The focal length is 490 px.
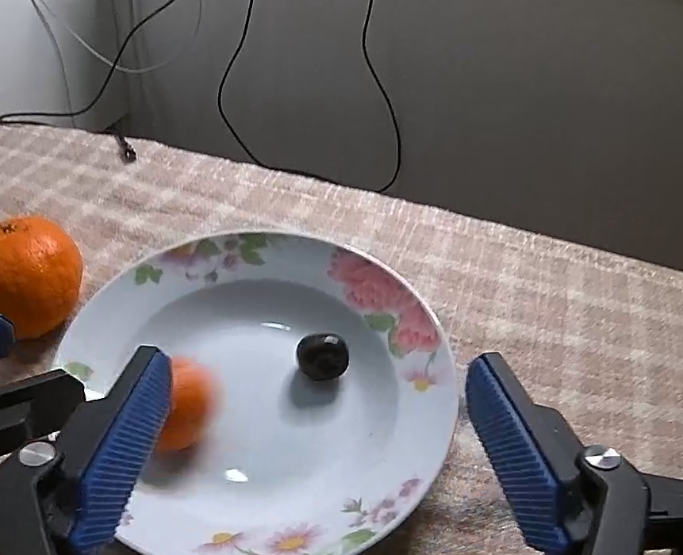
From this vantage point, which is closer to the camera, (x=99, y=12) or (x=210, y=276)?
(x=210, y=276)

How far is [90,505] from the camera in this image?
68mm

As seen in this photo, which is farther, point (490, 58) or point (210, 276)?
point (490, 58)

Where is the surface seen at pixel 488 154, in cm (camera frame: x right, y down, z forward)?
(18.4, -15.0, 57.8)

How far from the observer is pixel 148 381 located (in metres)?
0.102

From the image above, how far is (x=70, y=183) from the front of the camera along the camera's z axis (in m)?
0.348

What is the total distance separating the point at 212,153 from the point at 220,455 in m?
0.591

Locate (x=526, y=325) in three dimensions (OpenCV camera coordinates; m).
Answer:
(0.107, 0.029, 0.269)

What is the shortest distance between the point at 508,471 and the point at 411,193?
0.587m

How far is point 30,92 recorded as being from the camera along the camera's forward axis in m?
0.500

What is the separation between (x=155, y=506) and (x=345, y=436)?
87 millimetres

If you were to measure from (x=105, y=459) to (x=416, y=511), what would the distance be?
151 millimetres

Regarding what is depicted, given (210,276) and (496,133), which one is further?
(496,133)

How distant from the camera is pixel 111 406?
8.8 centimetres

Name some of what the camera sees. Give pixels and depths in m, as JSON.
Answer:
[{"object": "small dark fruit", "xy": [323, 356], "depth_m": 0.221}, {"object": "motion-blurred small orange", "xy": [188, 403], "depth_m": 0.181}, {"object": "floral white plate", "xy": [423, 411], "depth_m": 0.198}]

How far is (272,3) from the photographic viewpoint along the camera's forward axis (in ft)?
1.702

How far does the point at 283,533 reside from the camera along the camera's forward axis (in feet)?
0.535

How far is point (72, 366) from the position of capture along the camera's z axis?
198 mm
